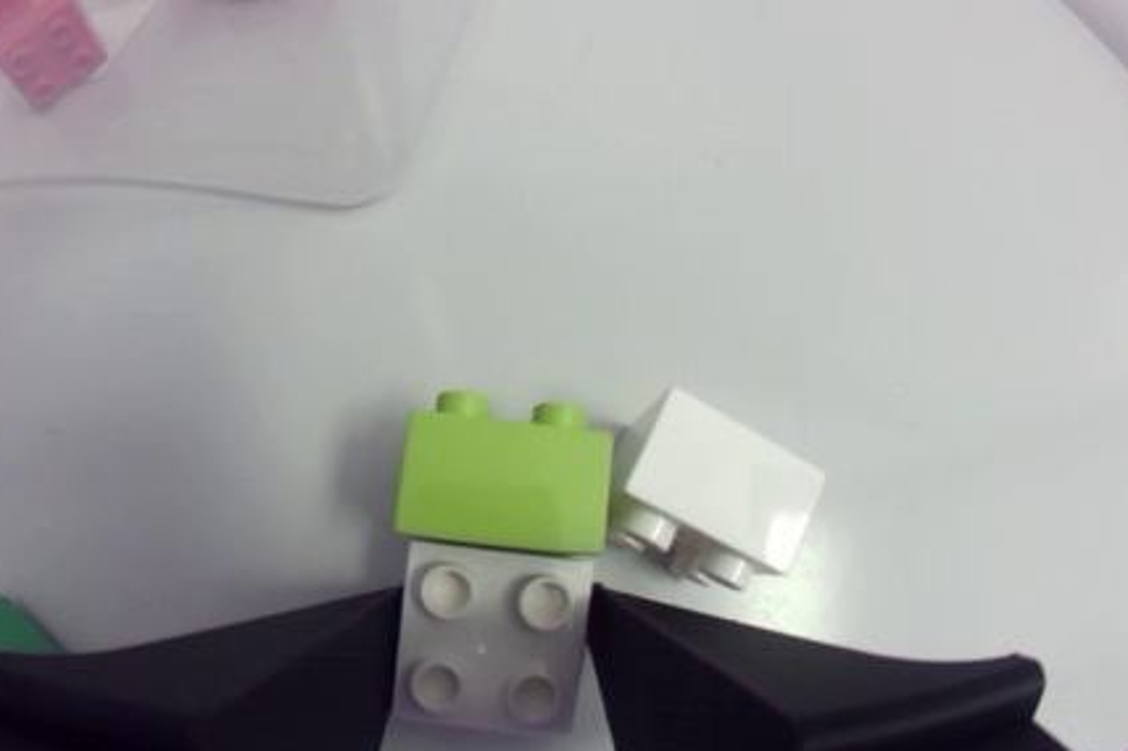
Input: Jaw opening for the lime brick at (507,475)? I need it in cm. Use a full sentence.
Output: The width of the lime brick at (507,475) is 1.9 centimeters.
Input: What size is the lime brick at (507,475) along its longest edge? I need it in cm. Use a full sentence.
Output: The longest measurement of the lime brick at (507,475) is around 3.1 centimeters.
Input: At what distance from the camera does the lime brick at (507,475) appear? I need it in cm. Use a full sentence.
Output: The lime brick at (507,475) sits 8.9 centimeters from the camera.
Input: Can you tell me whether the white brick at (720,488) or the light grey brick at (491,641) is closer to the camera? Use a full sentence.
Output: Of the white brick at (720,488) and the light grey brick at (491,641), the camera is closer to the white brick.
